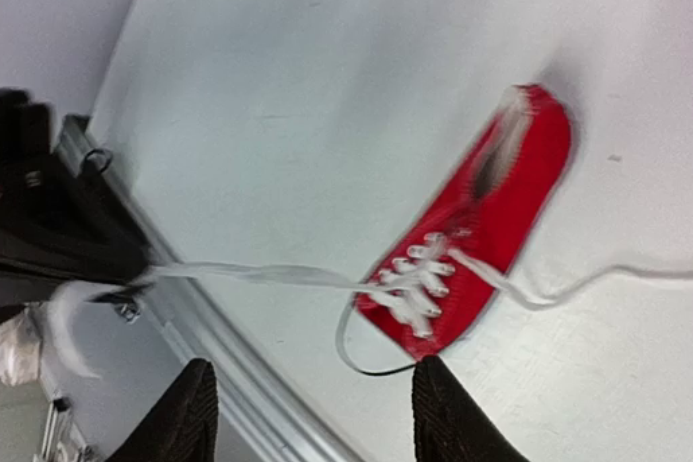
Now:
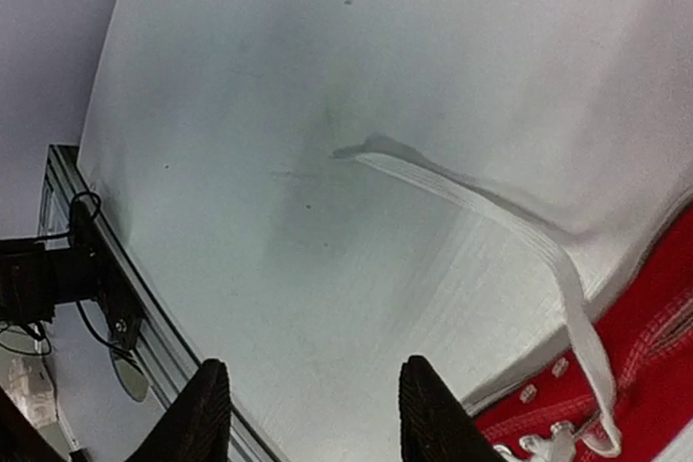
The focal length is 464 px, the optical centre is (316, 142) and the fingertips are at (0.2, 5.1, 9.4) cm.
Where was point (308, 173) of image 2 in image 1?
[291, 113]
